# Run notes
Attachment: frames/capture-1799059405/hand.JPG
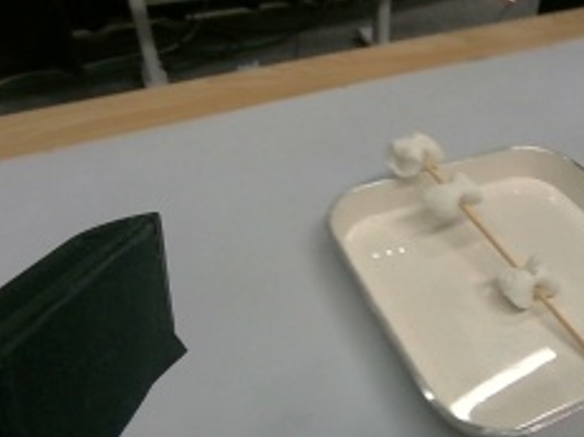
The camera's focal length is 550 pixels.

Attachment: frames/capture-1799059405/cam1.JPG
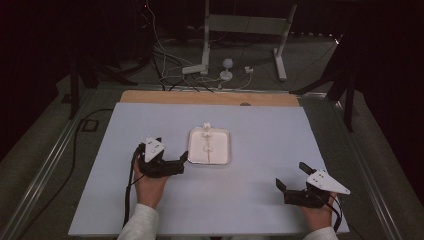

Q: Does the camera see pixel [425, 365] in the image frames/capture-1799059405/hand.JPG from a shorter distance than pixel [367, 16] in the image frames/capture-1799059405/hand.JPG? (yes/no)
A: yes
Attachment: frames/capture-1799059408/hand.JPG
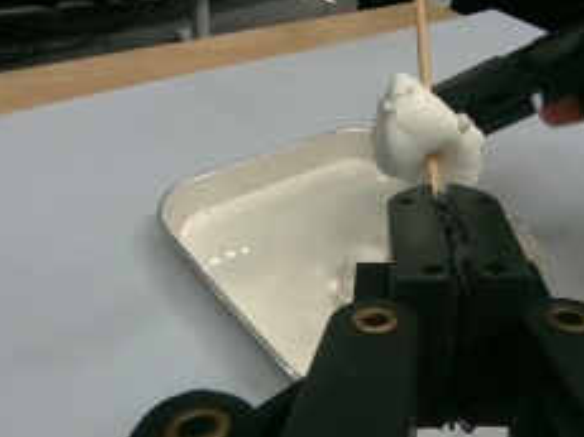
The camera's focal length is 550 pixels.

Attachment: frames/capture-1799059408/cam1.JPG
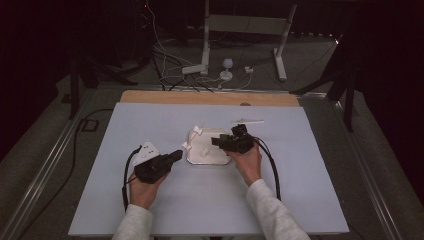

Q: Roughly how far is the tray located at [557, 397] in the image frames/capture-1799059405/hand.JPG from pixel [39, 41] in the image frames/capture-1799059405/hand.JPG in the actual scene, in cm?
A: 167.6 cm
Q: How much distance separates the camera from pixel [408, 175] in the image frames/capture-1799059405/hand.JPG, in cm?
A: 28.8 cm
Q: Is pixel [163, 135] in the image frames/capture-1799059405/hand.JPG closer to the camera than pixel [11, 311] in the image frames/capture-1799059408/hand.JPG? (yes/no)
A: no
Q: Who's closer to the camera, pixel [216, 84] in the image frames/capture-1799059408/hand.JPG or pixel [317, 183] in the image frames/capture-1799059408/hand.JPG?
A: pixel [317, 183] in the image frames/capture-1799059408/hand.JPG
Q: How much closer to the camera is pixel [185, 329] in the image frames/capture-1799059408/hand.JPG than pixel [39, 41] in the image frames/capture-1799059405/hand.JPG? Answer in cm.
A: 135.0 cm
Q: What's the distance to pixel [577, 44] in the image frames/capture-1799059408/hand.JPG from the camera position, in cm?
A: 17.5 cm
